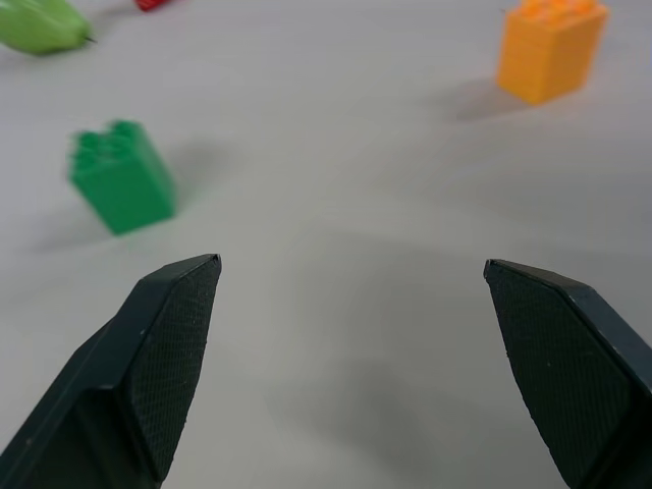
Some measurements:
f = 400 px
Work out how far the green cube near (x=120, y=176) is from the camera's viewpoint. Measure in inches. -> 7.6 in.
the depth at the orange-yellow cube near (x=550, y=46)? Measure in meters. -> 0.207 m.
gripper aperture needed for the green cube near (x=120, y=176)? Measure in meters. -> 0.043 m.
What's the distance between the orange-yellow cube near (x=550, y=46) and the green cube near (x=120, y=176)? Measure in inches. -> 9.0 in.
